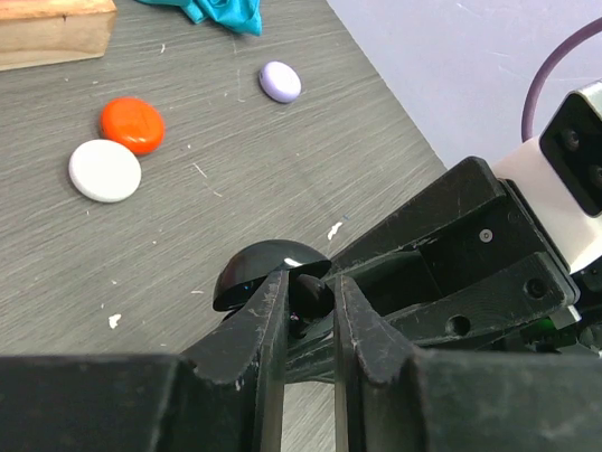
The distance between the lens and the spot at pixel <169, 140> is 38.9 centimeters.
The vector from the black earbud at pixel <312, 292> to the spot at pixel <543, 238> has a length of 10.0 centimeters.
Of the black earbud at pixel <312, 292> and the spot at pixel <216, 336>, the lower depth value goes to the spot at pixel <216, 336>.
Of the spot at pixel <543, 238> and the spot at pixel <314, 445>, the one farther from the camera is the spot at pixel <314, 445>.
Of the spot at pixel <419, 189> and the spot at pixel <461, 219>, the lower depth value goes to the spot at pixel <461, 219>.
